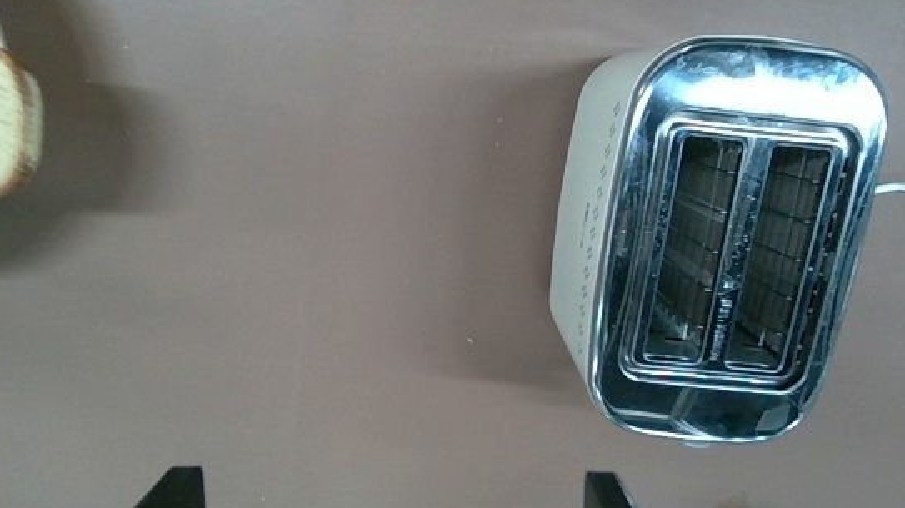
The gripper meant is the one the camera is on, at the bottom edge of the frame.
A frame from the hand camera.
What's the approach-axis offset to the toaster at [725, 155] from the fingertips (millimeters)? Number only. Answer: 236
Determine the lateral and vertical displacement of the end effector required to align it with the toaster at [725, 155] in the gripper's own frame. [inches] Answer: right: 7.3 and up: 3.6
